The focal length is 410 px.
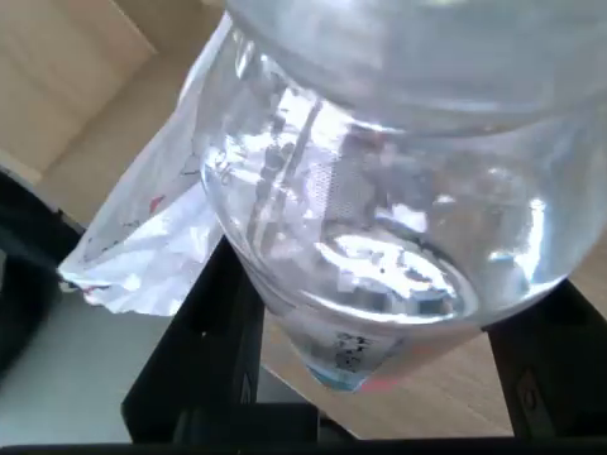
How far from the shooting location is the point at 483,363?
1.063 ft

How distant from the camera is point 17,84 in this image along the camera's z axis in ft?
2.258

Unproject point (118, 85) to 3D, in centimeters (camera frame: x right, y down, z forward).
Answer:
(-34.3, -26.5, 78.8)

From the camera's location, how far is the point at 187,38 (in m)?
0.767

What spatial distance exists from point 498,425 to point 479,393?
0.025 m

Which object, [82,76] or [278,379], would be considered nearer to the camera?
[278,379]

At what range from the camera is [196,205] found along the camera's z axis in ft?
1.308

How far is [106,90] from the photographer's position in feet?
2.566

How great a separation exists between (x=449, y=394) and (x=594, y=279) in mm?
153

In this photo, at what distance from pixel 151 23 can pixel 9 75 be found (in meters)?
0.250

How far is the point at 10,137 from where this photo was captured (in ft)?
2.332

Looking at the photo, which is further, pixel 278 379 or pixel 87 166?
pixel 87 166

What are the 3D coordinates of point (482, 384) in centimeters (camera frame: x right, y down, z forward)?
(14.3, 12.6, 31.8)

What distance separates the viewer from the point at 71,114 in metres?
0.759

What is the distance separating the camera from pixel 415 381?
341mm

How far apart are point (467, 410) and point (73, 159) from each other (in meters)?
0.699

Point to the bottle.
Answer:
(407, 201)
